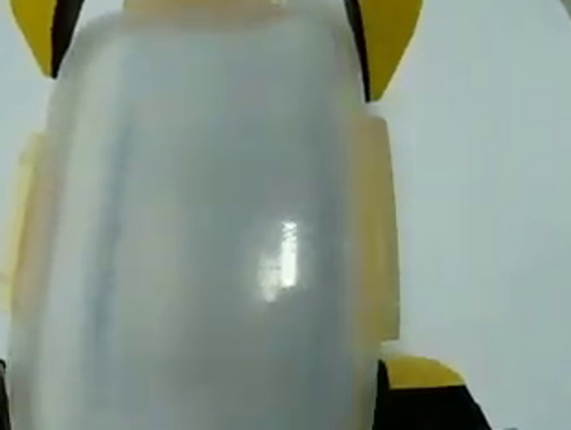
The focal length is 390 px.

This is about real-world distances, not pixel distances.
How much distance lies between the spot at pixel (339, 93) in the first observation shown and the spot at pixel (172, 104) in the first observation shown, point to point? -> 0.075 meters
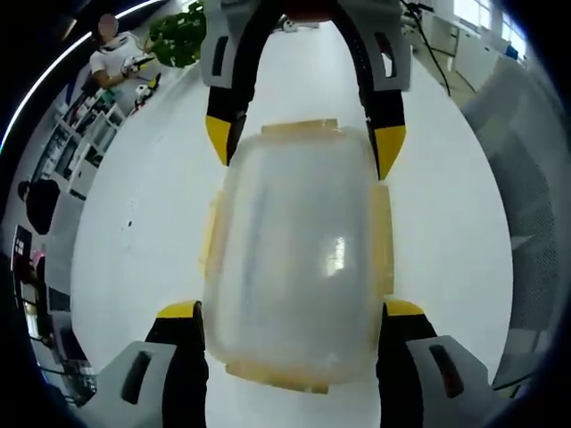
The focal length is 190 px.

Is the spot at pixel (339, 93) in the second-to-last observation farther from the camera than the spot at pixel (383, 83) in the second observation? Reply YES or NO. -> YES
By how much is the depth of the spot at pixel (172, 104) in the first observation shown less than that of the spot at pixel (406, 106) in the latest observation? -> 0.048 meters
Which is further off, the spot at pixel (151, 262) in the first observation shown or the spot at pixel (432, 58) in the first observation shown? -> The spot at pixel (432, 58) in the first observation shown
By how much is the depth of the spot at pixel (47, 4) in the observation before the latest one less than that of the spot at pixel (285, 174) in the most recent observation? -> 0.079 meters
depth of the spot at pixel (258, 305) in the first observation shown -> 0.137 meters
